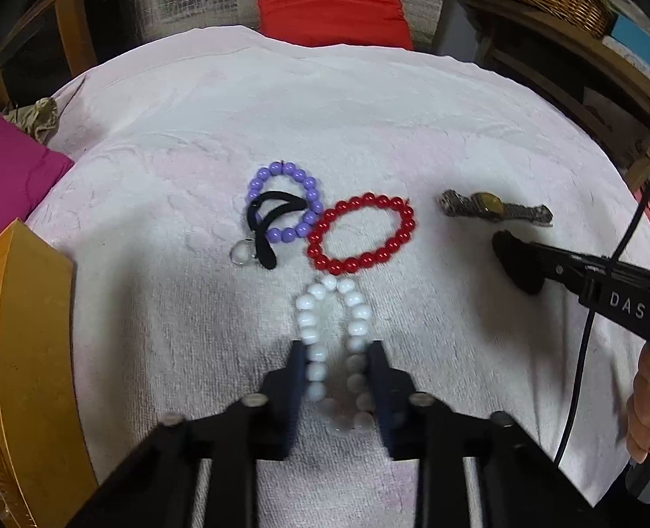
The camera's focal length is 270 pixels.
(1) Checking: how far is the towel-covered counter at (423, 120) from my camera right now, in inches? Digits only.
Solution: 9.0
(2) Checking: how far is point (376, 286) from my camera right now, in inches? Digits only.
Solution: 5.7
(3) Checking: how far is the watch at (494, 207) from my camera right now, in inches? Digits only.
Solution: 6.6
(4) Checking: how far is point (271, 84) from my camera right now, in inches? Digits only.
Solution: 11.1
